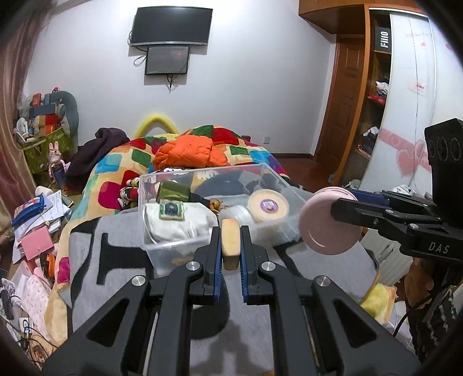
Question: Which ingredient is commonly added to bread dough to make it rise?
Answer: Yeast.

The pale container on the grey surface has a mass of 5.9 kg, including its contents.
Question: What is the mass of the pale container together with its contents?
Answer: 5.9 kg.

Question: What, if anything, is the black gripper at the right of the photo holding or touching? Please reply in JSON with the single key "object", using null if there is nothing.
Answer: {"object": "rounded pink object"}

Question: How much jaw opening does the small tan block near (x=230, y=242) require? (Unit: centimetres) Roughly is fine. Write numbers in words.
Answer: one centimetre

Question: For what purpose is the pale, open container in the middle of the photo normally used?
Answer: Holding or storing items.

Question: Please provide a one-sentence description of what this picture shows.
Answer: A pale, open container filled with colourful items rests on a grey surface in a cluttered room, with black mechanical parts visible at the right and in the foreground.

